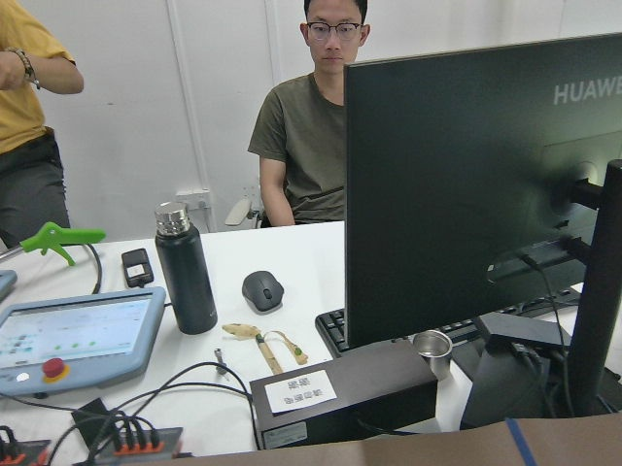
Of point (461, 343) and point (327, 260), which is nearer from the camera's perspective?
point (461, 343)

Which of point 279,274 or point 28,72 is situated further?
point 28,72

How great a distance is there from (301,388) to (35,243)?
0.687m

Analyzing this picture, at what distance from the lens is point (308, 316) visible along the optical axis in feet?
2.596

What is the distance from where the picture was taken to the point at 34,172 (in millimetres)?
1354

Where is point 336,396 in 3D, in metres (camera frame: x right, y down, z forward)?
(0.030, 0.201, 0.546)

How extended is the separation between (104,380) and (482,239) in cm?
55.9

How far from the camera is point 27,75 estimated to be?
1.195 metres

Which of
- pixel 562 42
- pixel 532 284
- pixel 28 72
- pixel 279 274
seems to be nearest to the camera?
pixel 562 42

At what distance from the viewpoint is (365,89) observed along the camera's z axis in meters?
0.376

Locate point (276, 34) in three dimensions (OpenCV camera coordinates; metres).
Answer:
(-0.161, -0.890, 2.027)

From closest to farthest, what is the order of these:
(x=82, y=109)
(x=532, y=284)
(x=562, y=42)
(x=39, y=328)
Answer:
1. (x=562, y=42)
2. (x=532, y=284)
3. (x=39, y=328)
4. (x=82, y=109)

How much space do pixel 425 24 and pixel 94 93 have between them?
1559 millimetres

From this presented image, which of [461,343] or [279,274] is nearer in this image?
[461,343]

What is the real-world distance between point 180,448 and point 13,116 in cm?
125.8

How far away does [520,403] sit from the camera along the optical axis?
0.553 metres

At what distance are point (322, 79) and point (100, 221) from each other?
159.8 cm

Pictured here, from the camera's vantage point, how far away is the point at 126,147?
2.207m

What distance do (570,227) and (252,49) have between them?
5.971 ft

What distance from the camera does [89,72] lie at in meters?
2.038

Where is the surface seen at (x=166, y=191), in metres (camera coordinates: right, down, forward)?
(-0.754, -0.206, 2.329)

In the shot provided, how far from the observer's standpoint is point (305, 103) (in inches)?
54.10

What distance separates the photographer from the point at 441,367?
62.7 centimetres
